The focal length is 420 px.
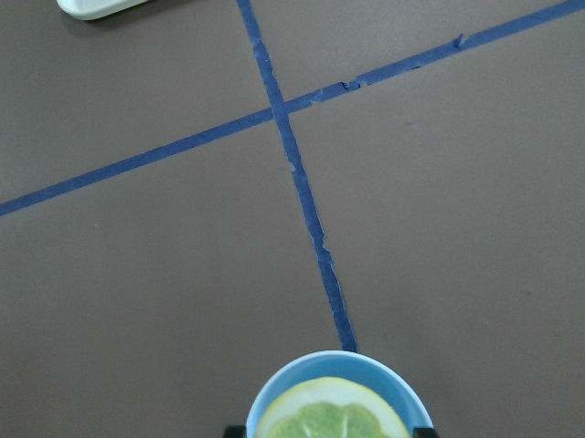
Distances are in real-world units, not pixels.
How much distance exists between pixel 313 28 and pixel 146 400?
0.281 m

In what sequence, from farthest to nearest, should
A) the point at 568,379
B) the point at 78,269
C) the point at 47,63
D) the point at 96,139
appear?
the point at 47,63 → the point at 96,139 → the point at 78,269 → the point at 568,379

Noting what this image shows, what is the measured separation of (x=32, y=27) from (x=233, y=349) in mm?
326

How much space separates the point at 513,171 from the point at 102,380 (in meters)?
0.295

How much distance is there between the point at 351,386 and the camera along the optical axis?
156 millimetres

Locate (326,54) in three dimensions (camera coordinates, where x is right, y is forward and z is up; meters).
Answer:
(0.024, 0.303, 0.117)

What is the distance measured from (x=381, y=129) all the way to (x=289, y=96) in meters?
0.070

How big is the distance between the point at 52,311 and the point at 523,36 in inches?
14.65

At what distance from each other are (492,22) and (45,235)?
0.351 m

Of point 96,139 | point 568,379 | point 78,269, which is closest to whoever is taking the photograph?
point 568,379

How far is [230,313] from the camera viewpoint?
0.895 ft

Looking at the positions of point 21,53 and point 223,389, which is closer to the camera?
point 223,389

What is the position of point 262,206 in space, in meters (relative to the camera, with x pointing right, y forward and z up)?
(-0.021, 0.285, 0.007)

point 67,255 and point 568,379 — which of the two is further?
point 67,255

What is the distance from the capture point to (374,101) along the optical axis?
28.8 cm

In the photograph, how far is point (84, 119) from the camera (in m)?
0.330

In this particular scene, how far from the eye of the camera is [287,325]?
26.4cm

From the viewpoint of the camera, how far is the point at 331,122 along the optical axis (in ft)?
0.952

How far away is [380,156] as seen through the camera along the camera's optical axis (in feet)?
0.912

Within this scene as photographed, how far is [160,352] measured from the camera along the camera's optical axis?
27.6 cm

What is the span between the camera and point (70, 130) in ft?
1.084

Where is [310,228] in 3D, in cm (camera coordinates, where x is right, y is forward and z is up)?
(1.1, 27.6, -0.7)

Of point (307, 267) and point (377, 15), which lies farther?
point (377, 15)
